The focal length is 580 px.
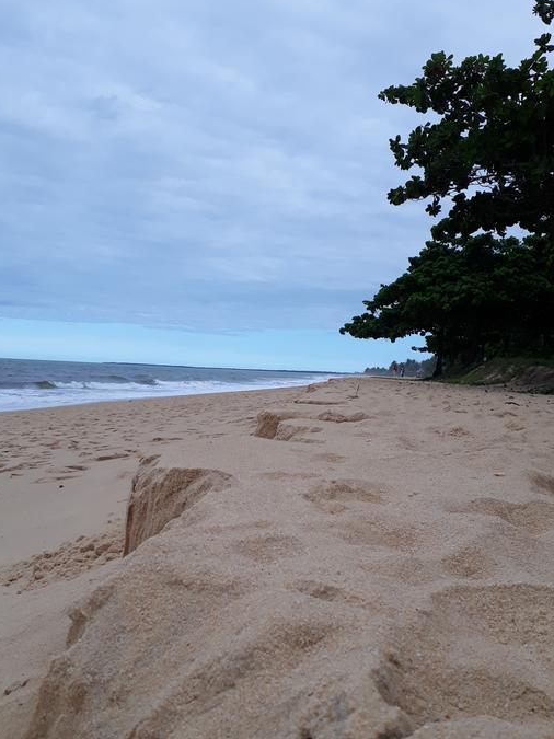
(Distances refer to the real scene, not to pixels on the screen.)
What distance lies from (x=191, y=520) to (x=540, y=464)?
5.64 feet

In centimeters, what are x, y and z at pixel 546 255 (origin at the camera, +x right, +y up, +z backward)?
(682, 284, -1473)

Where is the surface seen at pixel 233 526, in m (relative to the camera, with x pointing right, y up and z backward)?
(-0.12, -0.43, -1.54)

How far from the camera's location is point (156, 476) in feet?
7.59

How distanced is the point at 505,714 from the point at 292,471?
4.63 ft

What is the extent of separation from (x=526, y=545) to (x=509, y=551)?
3.7 inches

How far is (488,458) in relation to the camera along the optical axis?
8.64 ft

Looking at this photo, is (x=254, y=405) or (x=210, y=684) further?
(x=254, y=405)

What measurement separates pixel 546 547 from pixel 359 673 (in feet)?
2.99

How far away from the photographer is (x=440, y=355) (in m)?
19.1

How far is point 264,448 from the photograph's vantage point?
103 inches

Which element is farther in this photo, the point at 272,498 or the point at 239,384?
the point at 239,384

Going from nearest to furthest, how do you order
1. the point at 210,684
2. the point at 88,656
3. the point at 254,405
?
the point at 210,684 < the point at 88,656 < the point at 254,405

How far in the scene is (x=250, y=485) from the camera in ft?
6.43

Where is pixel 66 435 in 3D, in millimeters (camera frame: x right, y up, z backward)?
(-2636, -840, -7302)

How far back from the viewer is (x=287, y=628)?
1.01 meters

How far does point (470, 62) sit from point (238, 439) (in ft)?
29.8

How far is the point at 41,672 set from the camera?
55.4 inches

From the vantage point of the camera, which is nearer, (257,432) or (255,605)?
(255,605)

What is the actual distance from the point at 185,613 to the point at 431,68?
10376 mm

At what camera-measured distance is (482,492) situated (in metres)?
1.98

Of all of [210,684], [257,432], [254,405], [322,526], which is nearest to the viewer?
[210,684]

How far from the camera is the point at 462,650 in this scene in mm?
997
